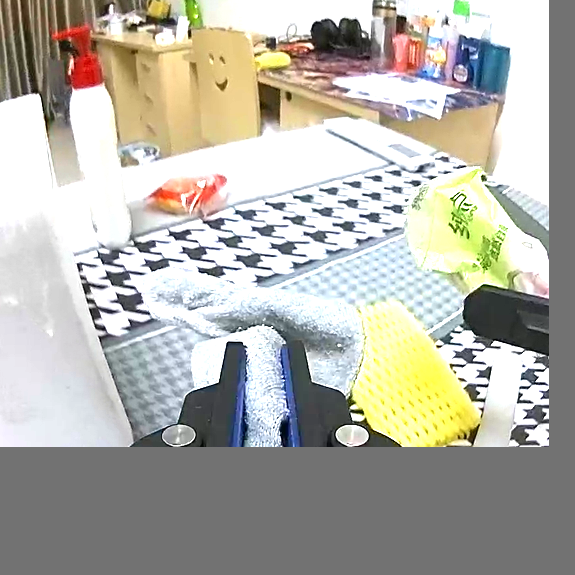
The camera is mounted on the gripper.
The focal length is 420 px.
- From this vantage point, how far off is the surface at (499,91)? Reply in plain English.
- About 106.4 cm from the camera.
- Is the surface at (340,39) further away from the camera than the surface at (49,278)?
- Yep.
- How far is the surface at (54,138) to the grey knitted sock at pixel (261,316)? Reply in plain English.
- Around 327.3 cm.
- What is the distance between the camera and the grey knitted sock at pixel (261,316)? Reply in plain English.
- About 14.3 cm from the camera.
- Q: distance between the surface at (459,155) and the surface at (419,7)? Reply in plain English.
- I get 54.8 cm.
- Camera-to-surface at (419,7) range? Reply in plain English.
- Looks like 120.7 cm.
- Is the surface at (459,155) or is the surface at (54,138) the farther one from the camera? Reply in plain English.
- The surface at (54,138) is further away.
